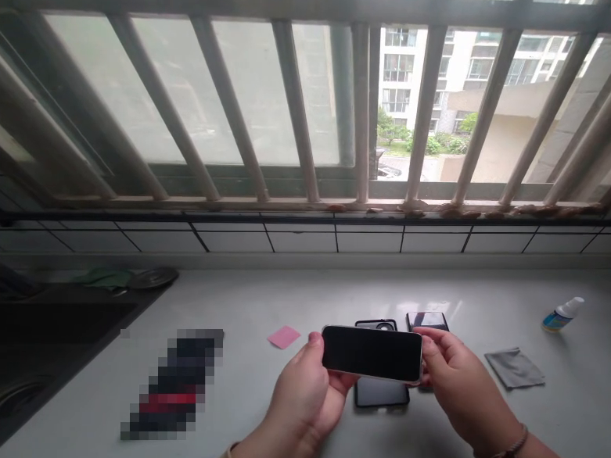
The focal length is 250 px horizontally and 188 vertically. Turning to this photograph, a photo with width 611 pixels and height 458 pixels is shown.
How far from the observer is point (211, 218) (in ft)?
1.983

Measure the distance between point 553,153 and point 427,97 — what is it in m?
0.489

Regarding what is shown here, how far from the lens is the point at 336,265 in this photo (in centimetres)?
60.4

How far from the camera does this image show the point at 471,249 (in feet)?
1.704

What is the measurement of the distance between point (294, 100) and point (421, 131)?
0.208m

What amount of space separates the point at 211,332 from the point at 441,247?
51.6 cm

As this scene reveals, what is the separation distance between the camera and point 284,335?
457mm

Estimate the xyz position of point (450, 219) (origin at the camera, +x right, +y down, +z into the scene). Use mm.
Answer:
(302, -31, 475)

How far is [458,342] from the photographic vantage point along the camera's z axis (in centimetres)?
26.8

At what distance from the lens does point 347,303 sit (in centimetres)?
52.0

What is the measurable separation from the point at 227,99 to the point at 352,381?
22.59 inches

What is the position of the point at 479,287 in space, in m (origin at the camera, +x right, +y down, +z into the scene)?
(0.393, 0.179, 0.484)

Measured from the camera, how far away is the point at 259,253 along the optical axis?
64.7cm

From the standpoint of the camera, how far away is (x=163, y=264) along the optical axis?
0.704 m

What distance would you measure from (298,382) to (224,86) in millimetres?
552

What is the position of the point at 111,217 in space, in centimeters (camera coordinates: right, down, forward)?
(-38.9, -2.7, 66.9)

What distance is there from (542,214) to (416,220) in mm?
269

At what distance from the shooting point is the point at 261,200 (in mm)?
566
